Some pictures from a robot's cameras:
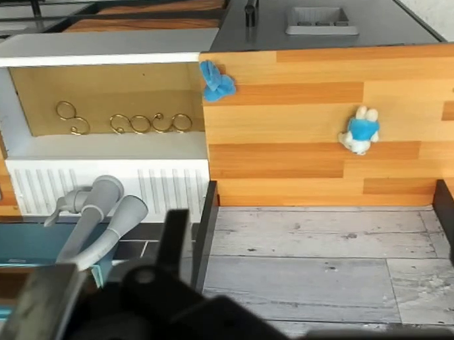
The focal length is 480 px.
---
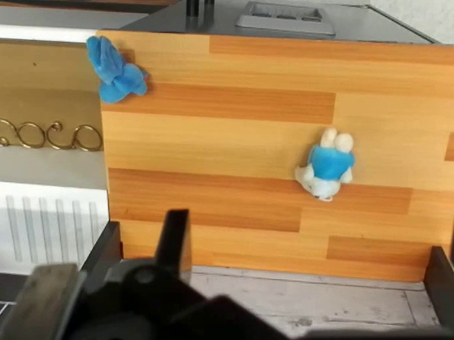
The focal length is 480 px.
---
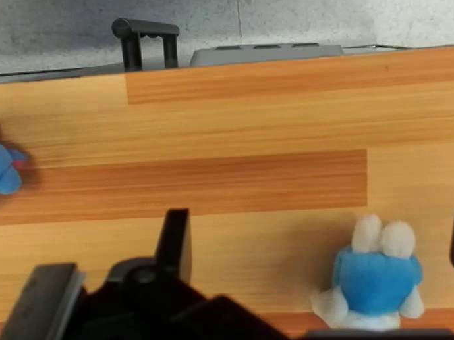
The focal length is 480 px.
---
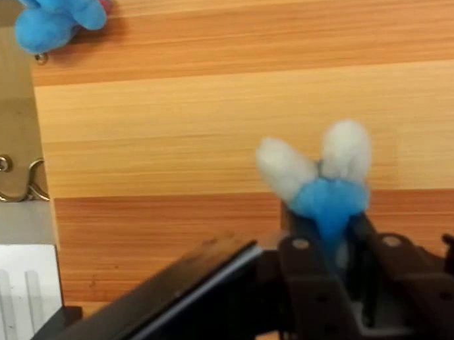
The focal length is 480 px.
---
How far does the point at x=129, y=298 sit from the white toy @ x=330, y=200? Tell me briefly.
Around 7.2 cm.

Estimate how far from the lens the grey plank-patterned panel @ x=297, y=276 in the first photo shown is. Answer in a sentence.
The depth is 63.2 cm.

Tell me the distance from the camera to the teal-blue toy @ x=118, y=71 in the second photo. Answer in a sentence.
It's roughly 41.9 cm from the lens.

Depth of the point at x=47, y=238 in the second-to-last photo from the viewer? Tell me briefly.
Depth: 27.6 cm.

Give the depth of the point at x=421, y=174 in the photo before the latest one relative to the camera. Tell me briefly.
Maybe 24.2 cm.

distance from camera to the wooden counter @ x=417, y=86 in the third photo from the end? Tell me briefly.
Maybe 43.2 cm.

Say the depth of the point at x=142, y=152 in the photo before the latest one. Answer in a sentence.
That's 25.6 cm.

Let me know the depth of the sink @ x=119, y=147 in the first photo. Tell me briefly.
Around 80.2 cm.

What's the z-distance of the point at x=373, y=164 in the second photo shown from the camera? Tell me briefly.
46.6 cm, roughly.

